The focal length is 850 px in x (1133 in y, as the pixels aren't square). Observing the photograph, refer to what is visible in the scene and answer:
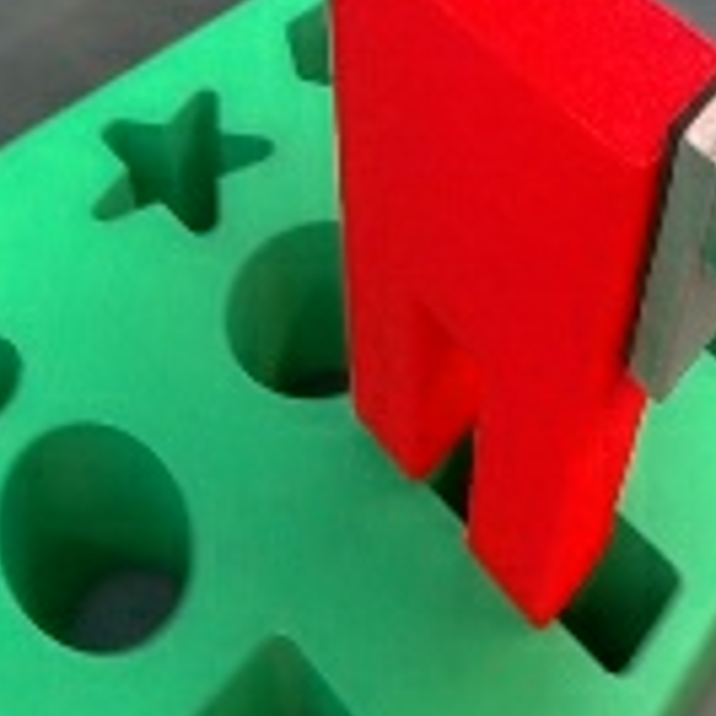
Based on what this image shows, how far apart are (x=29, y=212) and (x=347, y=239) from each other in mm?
132

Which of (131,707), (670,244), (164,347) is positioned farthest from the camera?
(164,347)

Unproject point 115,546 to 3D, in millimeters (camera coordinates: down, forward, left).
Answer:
(40, 249, 68)

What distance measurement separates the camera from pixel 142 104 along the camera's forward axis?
294 millimetres

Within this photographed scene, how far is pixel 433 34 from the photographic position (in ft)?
0.419

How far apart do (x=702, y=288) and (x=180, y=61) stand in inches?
9.14

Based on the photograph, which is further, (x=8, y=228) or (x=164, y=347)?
(x=8, y=228)

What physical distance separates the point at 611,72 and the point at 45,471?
0.167 meters

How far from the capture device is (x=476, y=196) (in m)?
0.136

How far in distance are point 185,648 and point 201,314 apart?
77mm

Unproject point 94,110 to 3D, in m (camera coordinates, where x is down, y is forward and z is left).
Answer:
(-0.062, 0.293, 0.087)

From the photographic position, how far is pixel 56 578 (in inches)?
9.41

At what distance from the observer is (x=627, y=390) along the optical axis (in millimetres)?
142

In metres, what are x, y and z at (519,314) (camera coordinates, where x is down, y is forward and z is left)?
(-0.005, 0.140, -0.027)

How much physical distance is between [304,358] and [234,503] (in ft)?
0.285

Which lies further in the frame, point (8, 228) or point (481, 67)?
point (8, 228)

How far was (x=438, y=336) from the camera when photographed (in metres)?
0.180

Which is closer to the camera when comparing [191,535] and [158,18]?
[191,535]

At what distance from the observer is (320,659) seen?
0.601 ft

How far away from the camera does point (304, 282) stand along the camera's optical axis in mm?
270

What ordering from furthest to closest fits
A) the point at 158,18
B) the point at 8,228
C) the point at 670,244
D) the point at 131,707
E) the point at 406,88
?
the point at 158,18 → the point at 8,228 → the point at 131,707 → the point at 406,88 → the point at 670,244

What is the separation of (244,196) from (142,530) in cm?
8.1

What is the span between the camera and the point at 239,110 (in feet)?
0.954
